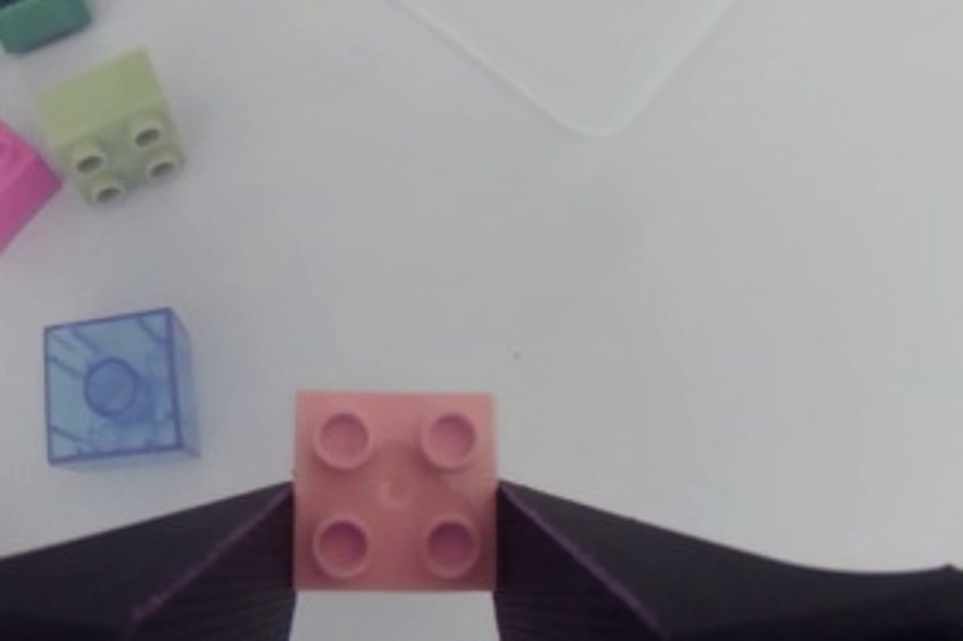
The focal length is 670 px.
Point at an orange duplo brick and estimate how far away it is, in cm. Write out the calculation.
Pixel: (394, 480)
Endpoints: (395, 394), (395, 589)
Size in the image = 589 - 394 = 195 px
Physical size ≈ 3.0 cm
Distance = focal length * physical size / size in the image = 670 * 3.0 / 195 = 10.3 cm
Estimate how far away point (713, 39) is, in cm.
21.0
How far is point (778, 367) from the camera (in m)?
0.171
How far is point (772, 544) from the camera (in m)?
0.155
